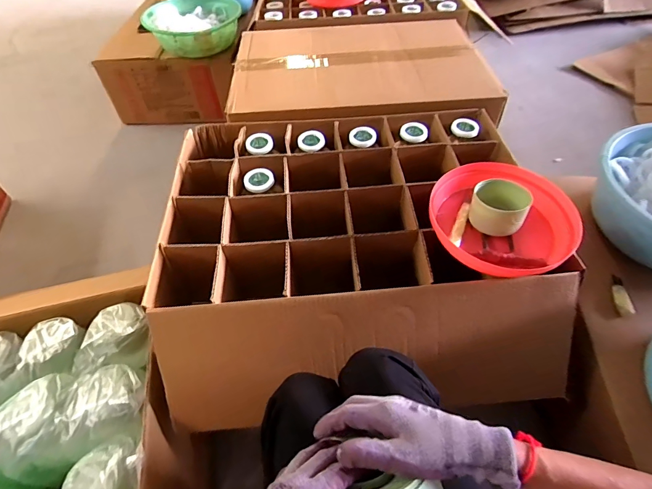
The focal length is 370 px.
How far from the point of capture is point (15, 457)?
0.578 meters

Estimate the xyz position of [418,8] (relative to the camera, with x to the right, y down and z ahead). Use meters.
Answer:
(0.321, -0.822, 1.300)

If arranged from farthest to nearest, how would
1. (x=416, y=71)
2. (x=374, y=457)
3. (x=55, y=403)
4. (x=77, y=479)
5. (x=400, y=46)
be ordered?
(x=400, y=46) > (x=416, y=71) > (x=55, y=403) > (x=77, y=479) > (x=374, y=457)

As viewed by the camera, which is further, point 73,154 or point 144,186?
point 73,154

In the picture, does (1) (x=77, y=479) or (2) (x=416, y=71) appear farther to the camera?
(2) (x=416, y=71)

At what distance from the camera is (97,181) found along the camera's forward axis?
1384 millimetres

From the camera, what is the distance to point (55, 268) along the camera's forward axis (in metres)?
1.091

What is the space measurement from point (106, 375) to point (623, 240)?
109.1 centimetres

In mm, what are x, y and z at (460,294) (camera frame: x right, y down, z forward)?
(212, 78, 588)

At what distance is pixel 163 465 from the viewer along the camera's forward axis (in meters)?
0.591

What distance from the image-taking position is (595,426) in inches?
25.94

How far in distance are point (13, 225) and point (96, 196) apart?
0.252 m

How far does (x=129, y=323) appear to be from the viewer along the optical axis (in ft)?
2.274

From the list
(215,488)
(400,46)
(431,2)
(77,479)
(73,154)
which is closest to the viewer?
(77,479)

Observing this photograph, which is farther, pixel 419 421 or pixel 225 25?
pixel 225 25

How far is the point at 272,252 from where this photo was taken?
649 mm

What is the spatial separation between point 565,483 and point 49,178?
1706 mm

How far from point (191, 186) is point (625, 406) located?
38.51 inches

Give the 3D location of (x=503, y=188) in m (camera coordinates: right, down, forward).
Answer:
(0.318, -0.100, 0.669)

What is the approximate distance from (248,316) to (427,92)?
0.766 metres

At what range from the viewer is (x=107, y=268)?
1089mm

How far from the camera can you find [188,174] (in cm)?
79.0

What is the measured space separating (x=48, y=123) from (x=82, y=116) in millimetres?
137
